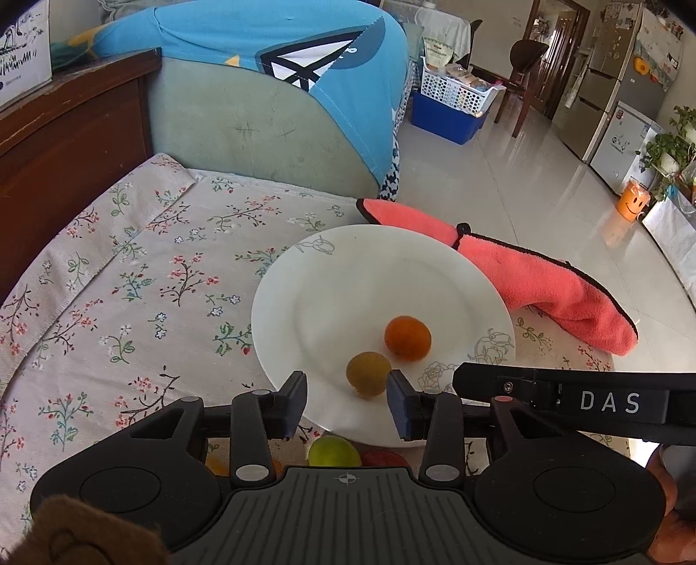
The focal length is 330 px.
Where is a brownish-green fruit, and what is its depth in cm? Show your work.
Pixel: (368, 369)
Endpoints: (361, 395), (373, 352)
Span in the image = sqrt((373 - 361)**2 + (395 - 352)**2) = 45 px
Actual span ~ 2.9 cm
Depth = focal length * actual span / span in the image = 330 * 2.9 / 45 = 21.3 cm
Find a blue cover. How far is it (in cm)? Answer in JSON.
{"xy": [264, 36], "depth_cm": 24.8}
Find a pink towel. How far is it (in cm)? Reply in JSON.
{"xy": [525, 277], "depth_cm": 27.6}
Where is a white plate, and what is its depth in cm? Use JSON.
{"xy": [327, 300], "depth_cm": 25.8}
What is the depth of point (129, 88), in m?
0.252
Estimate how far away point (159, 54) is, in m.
0.258
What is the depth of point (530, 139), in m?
2.090
